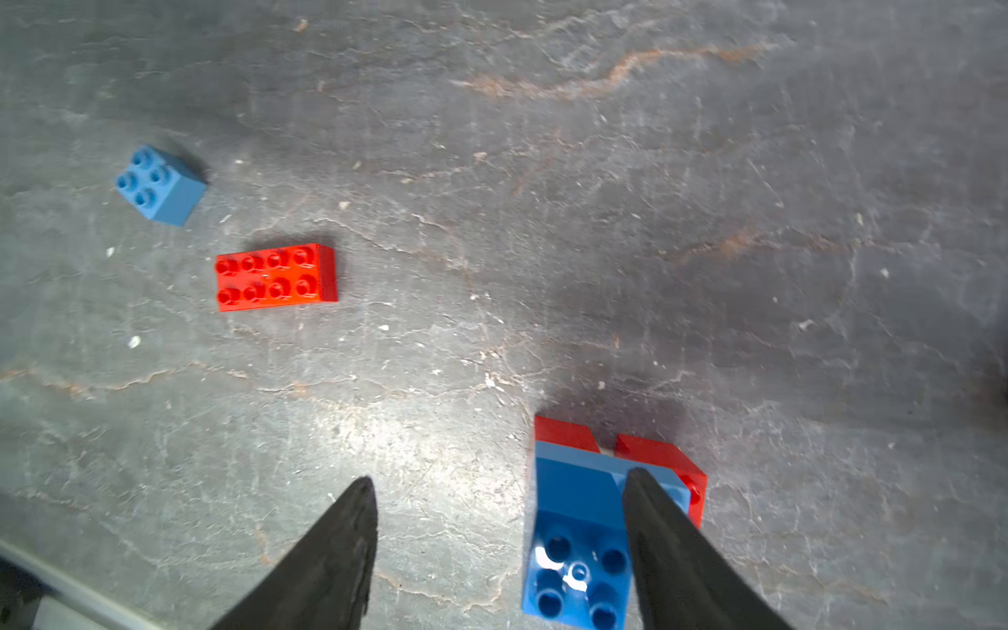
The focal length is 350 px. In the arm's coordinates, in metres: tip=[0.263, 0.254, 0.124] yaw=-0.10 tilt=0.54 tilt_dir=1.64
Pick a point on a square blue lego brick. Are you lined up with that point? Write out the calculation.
Square blue lego brick: pixel (163, 189)
Spot straight below the gripper: (517, 411)
Error right in the image ≈ -0.215 m
Error up in the image ≈ 0.123 m
Image right, in the arm's axes = (cos(yaw), sin(yaw)) = (cos(-0.10), sin(-0.10)) = (0.995, -0.100)
Image up, in the arm's axes = (-sin(yaw), cos(yaw)) = (0.100, 0.995)
Move = error right × image right + error up × image up = -0.215 × (0.995, -0.100) + 0.123 × (0.100, 0.995) = (-0.202, 0.144) m
New position = tip + move = (0.263, 0.254) + (-0.202, 0.144) = (0.061, 0.398) m
Length of the move = √((-0.202)² + 0.144²) = 0.248 m
Lined up (within 0.02 m)? 0.248 ≥ 0.02, so no
